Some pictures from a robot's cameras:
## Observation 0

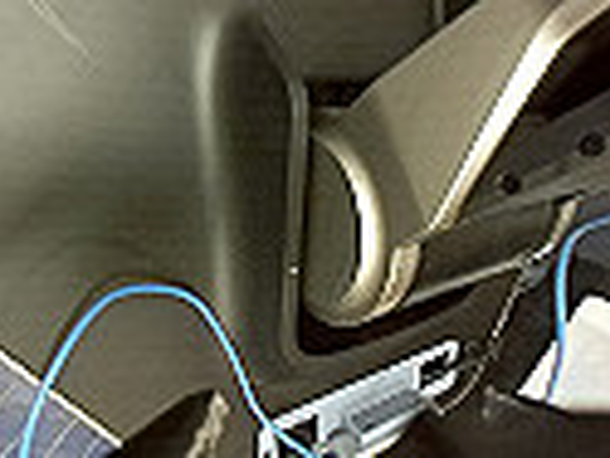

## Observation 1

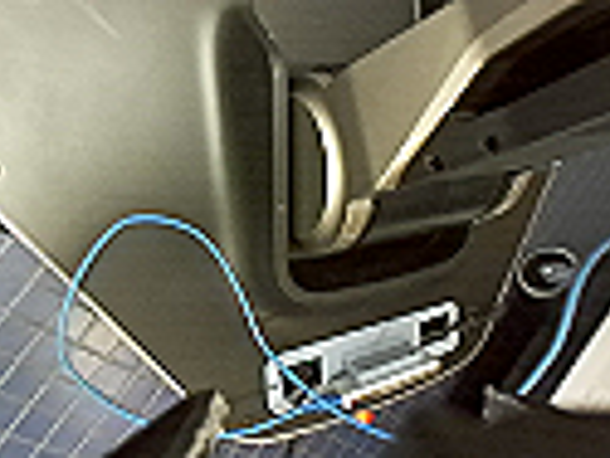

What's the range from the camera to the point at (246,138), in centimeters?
~30.4 centimeters
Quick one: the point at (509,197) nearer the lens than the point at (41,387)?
yes
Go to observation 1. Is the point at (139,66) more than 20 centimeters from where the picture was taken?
yes
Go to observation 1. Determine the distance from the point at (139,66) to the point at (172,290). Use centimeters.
~15.4 centimeters
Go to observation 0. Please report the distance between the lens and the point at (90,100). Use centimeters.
~20.3 centimeters
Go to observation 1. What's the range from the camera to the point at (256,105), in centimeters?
~29.4 centimeters
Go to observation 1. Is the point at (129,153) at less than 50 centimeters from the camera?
yes
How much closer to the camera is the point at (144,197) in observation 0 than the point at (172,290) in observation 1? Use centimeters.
8.3 centimeters
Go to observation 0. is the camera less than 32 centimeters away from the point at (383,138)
yes
